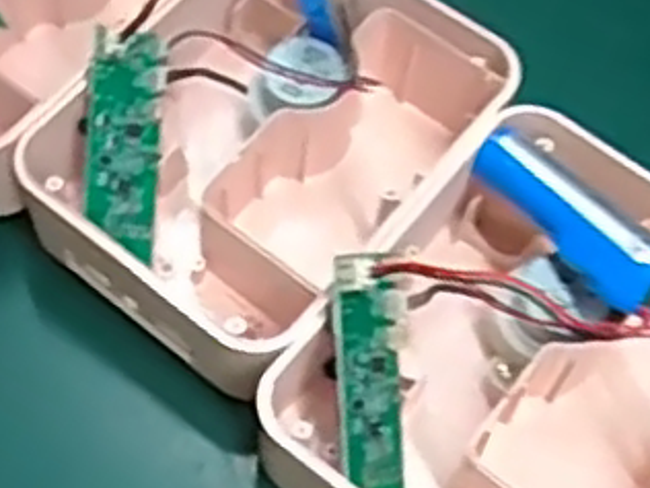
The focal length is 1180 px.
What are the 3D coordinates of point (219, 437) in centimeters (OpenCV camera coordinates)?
(-3.0, 5.5, 33.8)

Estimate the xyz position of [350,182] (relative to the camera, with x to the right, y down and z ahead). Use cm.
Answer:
(0.8, -2.0, 38.0)

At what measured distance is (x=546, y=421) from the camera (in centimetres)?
33.7

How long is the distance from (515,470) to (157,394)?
0.103 meters

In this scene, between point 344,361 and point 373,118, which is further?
point 373,118

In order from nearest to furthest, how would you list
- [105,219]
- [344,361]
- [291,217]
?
1. [344,361]
2. [105,219]
3. [291,217]

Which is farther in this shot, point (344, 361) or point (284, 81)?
point (284, 81)

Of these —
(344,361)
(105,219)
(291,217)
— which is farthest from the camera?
(291,217)

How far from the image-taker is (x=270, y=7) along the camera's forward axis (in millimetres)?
390

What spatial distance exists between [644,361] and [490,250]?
0.054m

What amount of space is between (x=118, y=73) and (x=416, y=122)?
4.08 inches

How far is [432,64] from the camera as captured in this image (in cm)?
37.0

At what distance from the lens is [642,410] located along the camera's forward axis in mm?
344

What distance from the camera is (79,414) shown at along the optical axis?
33.8cm

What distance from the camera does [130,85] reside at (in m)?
0.338

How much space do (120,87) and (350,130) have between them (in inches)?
3.12

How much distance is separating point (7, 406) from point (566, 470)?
0.517 ft

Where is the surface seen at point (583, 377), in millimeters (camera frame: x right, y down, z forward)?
(74, 38, 349)

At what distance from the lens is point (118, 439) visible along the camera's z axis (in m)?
0.336

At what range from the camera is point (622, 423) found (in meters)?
0.342

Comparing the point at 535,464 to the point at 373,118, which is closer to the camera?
the point at 535,464

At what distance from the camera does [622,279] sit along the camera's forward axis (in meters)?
0.305
